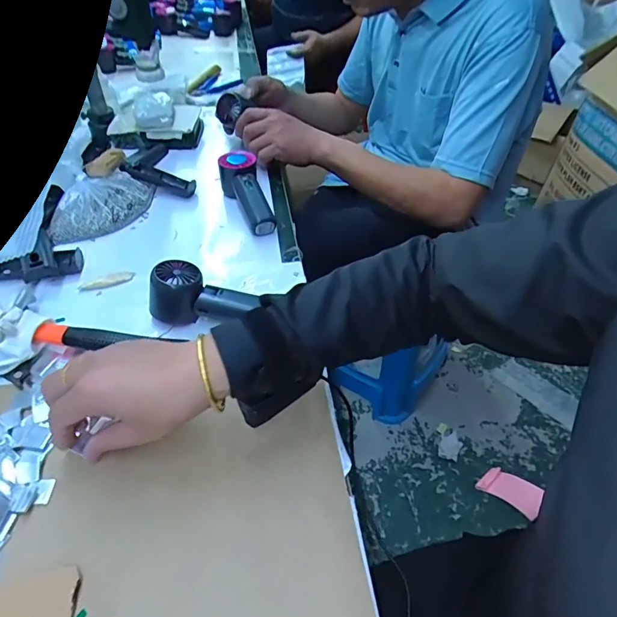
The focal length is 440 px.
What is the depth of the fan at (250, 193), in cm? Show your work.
Endpoints: (231, 150), (259, 236)
True size ≈ 13.2 cm
Apparent size = sqrt((259 - 231)^2 + (236 - 150)^2) = 90 px
Distance from the camera = focal length * true size / apparent size = 440 * 13.2 / 90 = 64.5 cm
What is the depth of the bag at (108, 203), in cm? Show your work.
Endpoints: (54, 213), (154, 194)
True size ≈ 14.7 cm
Apparent size = sqrt((154 - 54)^2 + (213 - 194)^2) = 102 px
Distance from the camera = focal length * true size / apparent size = 440 * 14.7 / 102 = 63.4 cm
